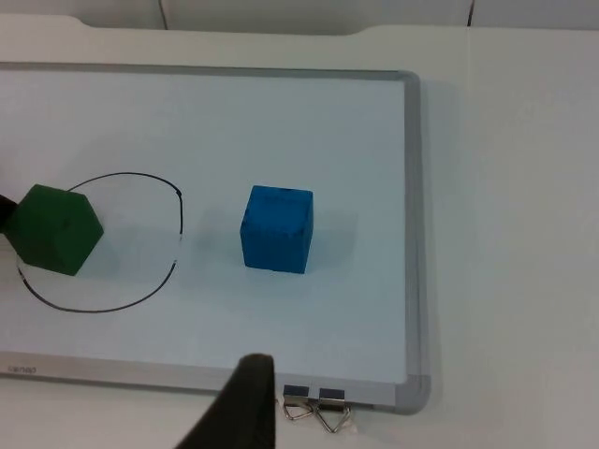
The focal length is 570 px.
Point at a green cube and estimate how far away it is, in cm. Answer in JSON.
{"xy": [52, 229], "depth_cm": 44.0}
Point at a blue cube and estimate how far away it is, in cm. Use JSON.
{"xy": [277, 224], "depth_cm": 42.9}
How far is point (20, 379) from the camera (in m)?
0.421
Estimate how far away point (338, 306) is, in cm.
44.1
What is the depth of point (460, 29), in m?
0.698
